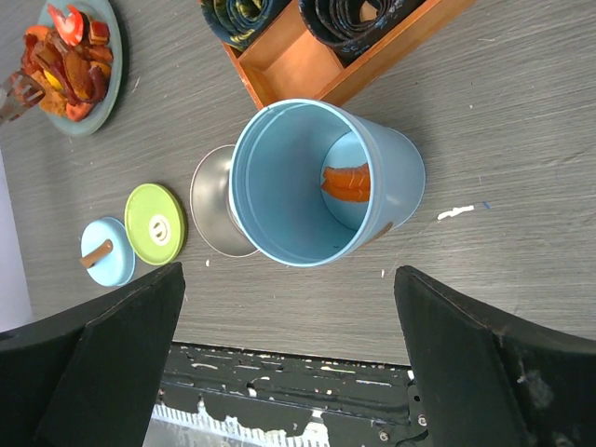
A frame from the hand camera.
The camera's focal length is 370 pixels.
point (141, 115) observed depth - 20.2 inches
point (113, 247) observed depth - 21.4 inches
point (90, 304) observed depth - 3.9 inches
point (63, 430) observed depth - 3.0 inches
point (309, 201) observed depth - 13.9 inches
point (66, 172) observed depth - 24.5 inches
